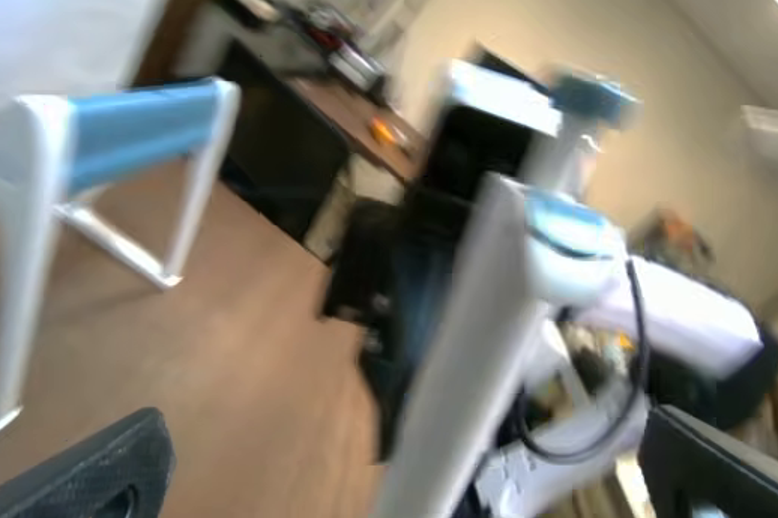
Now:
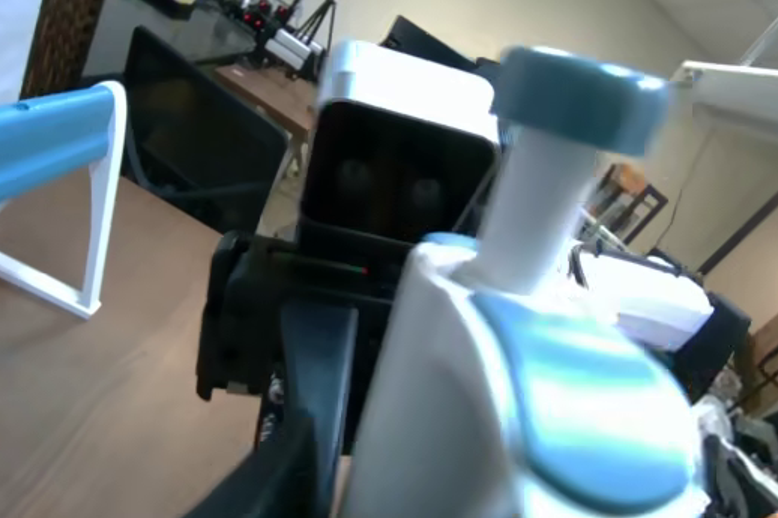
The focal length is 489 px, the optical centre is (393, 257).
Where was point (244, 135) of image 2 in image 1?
[312, 143]
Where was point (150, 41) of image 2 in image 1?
[242, 50]
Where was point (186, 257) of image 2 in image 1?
[254, 248]
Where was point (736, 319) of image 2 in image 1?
out of view
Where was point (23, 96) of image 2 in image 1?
[128, 86]
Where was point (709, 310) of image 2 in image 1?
[757, 342]
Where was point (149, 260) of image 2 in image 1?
[219, 246]
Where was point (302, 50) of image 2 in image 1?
[367, 70]
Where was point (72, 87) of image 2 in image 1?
[172, 82]
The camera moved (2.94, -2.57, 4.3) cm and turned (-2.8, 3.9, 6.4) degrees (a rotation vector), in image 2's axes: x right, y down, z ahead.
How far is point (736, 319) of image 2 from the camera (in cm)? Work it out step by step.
In image 1: out of view, so can't triangulate
Depth by eye ≈ 35.7 cm
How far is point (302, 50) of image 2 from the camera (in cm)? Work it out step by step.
In image 1: (367, 70)
Lens distortion: small
Without the rotation = (367, 70) rotated by (2.8, -3.9, -6.4) degrees = (310, 47)
Disparity in x = 310 − 302 = 8 px, too small to triangulate
Depth by eye ≈ 240.7 cm
